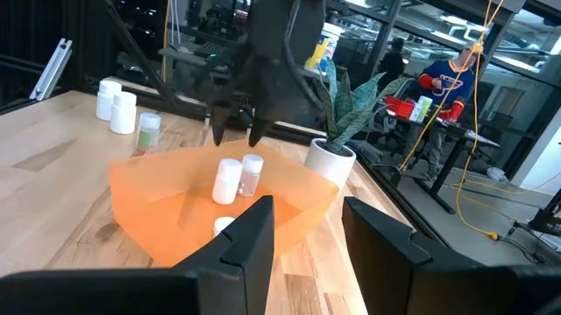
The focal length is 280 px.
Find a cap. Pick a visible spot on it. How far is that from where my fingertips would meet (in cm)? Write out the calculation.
Where the fingertips would meet: pixel (313, 206), depth: about 10.9 cm
Cap: pixel (229, 173), depth: about 39.7 cm
Forward = object depth - fingertip depth = 39.7 - 10.9 = 28.8 cm
Right of the fingertips: about -8.9 cm
Down from the fingertips: about 0.4 cm
Straight-line distance = sqrt(forward^2 + right^2 + down^2) = sqrt(28.8^2 + (-8.9)^2 + 0.4^2) = 30.1 cm
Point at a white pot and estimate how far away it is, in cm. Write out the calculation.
Position in the image: (331, 165)
Edge pixels: (308, 152), (350, 170)
Apparent size = sqrt((350 - 308)^2 + (170 - 152)^2) = 46 px
Real size: about 9.0 cm
Distance = focal length * real size / apparent size = 280 * 9.0 / 46 = 54.8 cm
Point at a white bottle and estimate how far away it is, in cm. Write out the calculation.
Position in the image: (124, 112)
Edge pixels: (121, 133), (126, 92)
Apparent size = sqrt((126 - 121)^2 + (133 - 92)^2) = 41 px
Real size: about 7.6 cm
Distance = focal length * real size / apparent size = 280 * 7.6 / 41 = 51.9 cm
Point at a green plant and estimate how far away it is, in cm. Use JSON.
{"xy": [349, 105], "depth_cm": 55.1}
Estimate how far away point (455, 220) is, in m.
2.741
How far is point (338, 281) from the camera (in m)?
0.344
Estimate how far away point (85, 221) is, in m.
0.310
